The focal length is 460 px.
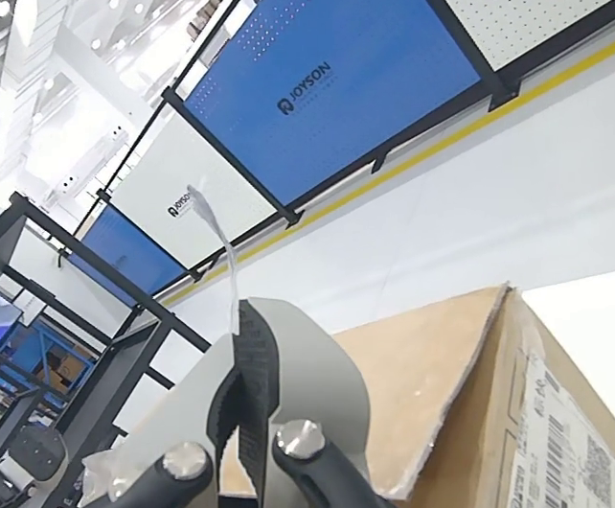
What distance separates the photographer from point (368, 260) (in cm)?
217.5

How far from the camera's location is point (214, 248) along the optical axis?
3795mm

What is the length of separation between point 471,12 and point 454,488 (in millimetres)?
2355

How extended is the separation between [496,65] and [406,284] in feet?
3.83

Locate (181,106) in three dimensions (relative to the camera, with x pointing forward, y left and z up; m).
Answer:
(2.971, 0.823, 0.902)

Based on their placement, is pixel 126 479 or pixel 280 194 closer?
pixel 126 479

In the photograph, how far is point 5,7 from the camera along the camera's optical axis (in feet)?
14.72

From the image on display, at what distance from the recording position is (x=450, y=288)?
5.311 feet

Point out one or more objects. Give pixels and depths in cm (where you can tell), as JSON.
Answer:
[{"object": "tape", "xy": [231, 274]}, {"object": "box", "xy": [470, 398], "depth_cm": 17.7}, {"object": "white label", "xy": [579, 495], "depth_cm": 19.4}]

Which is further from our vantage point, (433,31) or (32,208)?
(433,31)

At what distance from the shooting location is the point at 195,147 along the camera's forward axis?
3148 mm

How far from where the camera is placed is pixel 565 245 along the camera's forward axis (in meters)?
1.39

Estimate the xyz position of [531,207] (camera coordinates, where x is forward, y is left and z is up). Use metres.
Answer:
(1.624, -0.724, 0.137)

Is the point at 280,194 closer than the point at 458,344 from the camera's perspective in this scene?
No

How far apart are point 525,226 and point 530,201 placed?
0.12 metres

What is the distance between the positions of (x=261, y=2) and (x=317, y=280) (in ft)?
4.63

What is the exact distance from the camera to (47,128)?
16.261 feet

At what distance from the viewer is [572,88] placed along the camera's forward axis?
6.350 feet
